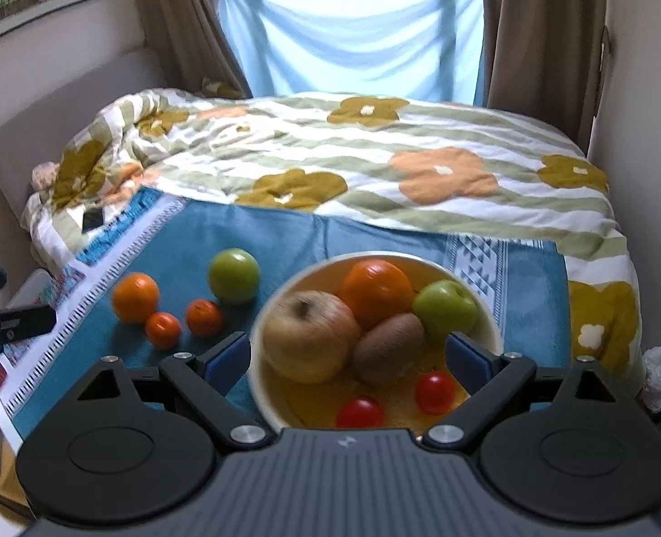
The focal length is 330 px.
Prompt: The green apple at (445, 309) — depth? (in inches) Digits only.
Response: 10

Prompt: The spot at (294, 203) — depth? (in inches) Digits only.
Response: 32

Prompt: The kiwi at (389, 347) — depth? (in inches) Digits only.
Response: 9

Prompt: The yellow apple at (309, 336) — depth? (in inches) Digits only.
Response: 9

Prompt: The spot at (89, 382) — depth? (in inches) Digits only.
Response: 3

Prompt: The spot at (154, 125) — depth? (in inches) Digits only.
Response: 48

